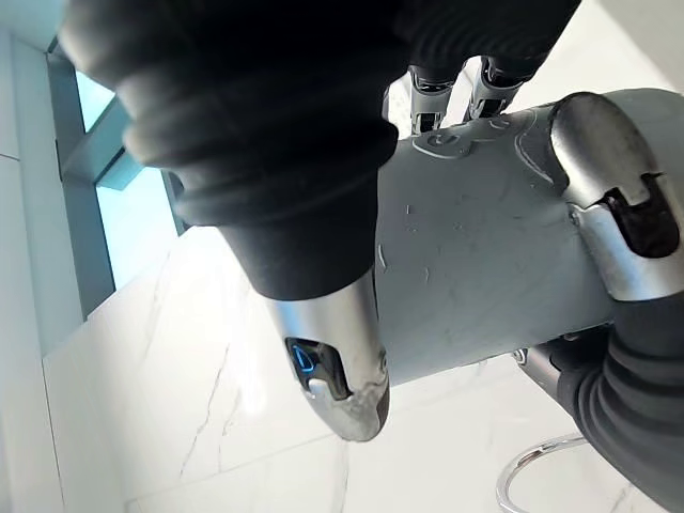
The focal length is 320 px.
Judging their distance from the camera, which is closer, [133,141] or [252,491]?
[133,141]

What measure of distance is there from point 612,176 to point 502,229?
0.038 m

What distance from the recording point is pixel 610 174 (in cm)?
9.5

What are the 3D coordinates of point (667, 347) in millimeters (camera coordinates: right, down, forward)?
(96, 23, 92)

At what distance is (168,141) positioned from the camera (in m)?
0.054

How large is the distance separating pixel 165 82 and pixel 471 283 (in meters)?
0.087

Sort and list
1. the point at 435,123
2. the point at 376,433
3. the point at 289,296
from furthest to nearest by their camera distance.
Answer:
1. the point at 435,123
2. the point at 376,433
3. the point at 289,296

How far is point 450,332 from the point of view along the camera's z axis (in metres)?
0.106

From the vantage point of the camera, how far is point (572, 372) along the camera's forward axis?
4.97 inches

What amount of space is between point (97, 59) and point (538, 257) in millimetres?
113

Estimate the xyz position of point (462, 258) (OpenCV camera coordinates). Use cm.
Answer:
(3.7, -0.3, 9.3)

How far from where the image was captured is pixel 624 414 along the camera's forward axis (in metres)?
0.100

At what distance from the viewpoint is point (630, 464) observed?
0.106 meters

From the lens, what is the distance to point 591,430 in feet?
0.384

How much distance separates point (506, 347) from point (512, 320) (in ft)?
0.034

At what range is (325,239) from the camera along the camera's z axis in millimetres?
67

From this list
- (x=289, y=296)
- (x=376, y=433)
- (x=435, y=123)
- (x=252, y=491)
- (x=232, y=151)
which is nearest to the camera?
(x=232, y=151)

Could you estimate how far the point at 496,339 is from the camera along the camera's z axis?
0.344 feet

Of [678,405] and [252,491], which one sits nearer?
[678,405]

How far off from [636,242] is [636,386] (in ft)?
0.140

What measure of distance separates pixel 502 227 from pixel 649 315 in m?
0.054

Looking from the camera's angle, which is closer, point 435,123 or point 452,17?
point 452,17

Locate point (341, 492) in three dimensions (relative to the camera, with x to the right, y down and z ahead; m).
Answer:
(0.014, 0.385, 0.560)
